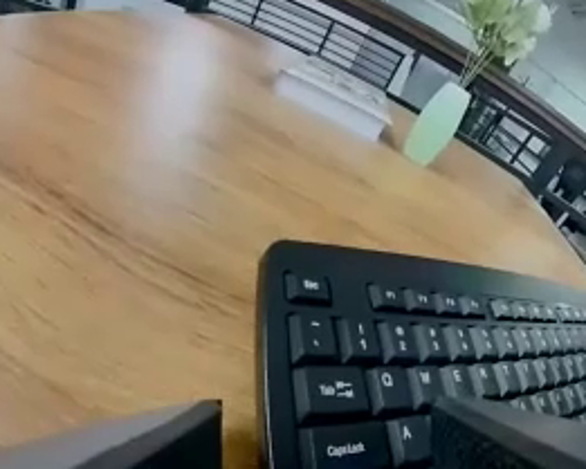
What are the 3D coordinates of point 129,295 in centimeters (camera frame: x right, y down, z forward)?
(-7.3, 2.7, 14.5)

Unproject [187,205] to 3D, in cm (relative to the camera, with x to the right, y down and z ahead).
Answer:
(-6.5, -1.8, 20.8)

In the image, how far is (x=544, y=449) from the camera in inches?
1.85

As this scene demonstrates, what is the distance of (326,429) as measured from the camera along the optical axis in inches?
3.95

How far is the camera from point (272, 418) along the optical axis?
10.9 cm

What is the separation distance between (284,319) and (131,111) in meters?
0.24

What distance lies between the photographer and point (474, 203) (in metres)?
0.47

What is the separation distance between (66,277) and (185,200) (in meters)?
0.09

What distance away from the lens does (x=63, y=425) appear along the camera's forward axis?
0.10 m

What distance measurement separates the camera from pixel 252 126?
339 mm

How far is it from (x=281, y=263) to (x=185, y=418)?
0.07m

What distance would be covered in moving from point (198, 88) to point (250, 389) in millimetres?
339

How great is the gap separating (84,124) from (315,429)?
0.25 meters

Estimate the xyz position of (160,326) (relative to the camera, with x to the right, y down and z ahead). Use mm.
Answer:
(-57, 39, 140)

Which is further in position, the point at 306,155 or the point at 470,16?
the point at 470,16

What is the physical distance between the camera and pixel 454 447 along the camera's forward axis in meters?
0.07

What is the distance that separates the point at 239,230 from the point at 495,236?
13.72 inches

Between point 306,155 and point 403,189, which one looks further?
point 403,189

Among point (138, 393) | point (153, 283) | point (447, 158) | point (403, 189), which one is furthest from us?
point (447, 158)

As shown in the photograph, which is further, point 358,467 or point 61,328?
point 61,328

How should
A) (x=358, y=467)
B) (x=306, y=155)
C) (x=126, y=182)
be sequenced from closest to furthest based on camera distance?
1. (x=358, y=467)
2. (x=126, y=182)
3. (x=306, y=155)

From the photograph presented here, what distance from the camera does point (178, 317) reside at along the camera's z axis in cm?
14.7

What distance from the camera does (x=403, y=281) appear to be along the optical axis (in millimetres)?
155
